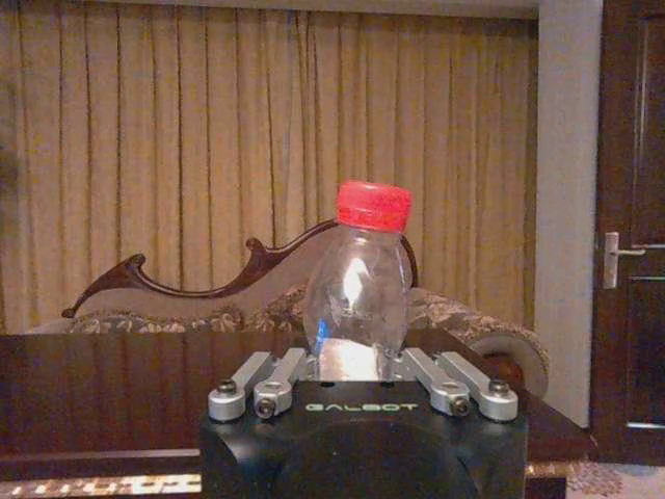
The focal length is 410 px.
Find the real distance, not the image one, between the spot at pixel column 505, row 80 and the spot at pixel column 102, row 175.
The Euclidean distance from the spot at pixel column 505, row 80 to the spot at pixel column 102, row 175 measures 8.5 ft.
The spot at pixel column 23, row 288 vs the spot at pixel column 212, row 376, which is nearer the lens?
Looking at the spot at pixel column 23, row 288 and the spot at pixel column 212, row 376, what sits nearer the lens is the spot at pixel column 212, row 376.
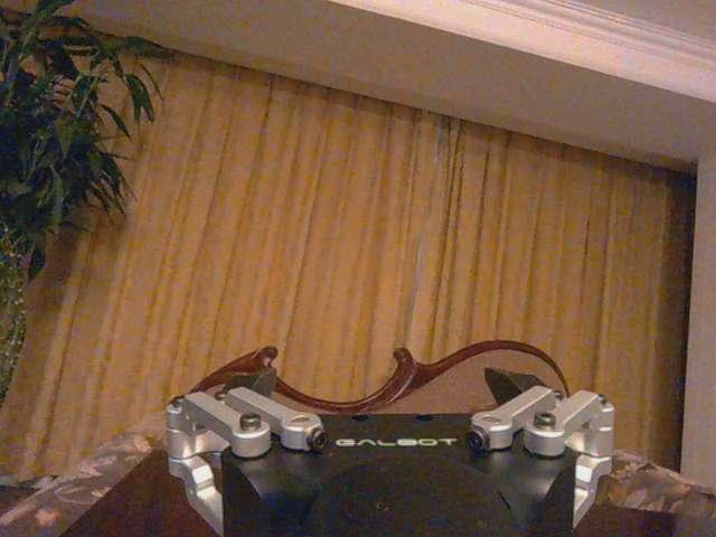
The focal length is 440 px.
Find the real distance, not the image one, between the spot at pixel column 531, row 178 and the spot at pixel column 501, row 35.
The Euclidean distance from the spot at pixel column 531, row 178 to the spot at pixel column 501, row 35 measures 3.5 ft.
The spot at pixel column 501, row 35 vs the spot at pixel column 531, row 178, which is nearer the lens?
Looking at the spot at pixel column 501, row 35 and the spot at pixel column 531, row 178, what sits nearer the lens is the spot at pixel column 501, row 35.
